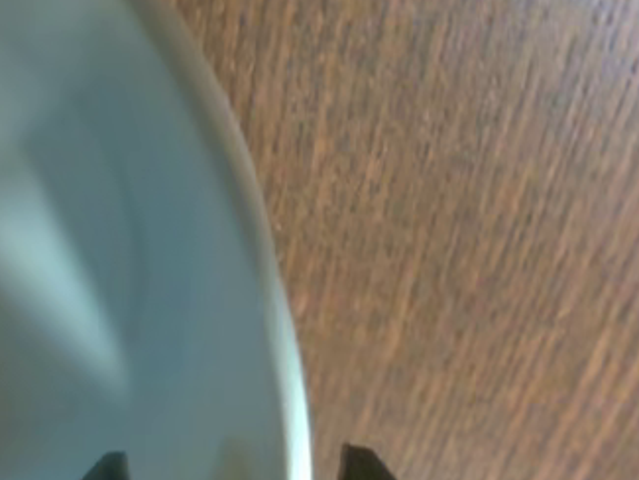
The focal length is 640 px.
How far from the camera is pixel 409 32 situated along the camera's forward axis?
107 mm

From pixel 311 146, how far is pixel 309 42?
0.058 ft

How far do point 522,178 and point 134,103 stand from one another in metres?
0.068

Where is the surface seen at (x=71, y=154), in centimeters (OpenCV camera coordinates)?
(-4.6, -1.6, 11.4)

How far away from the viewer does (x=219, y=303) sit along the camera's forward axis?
12.5cm

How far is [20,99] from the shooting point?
0.111 meters

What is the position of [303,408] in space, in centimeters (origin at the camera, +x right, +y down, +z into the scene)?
(-0.4, 3.5, 13.2)

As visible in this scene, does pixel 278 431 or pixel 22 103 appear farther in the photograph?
pixel 278 431

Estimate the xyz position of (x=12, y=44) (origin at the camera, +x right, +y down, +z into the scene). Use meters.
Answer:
(-0.055, -0.035, 0.108)

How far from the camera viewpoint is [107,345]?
0.418ft

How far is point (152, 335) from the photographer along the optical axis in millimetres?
127

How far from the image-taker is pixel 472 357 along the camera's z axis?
126 mm

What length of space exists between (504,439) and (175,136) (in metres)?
0.087

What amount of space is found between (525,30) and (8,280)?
106 millimetres

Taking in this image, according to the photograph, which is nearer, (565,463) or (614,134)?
(614,134)

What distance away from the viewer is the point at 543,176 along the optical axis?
0.114m

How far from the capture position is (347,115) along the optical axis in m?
0.112

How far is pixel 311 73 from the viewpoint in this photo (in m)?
0.110

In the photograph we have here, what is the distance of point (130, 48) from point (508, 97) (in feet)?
0.209

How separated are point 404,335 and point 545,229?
0.103 feet
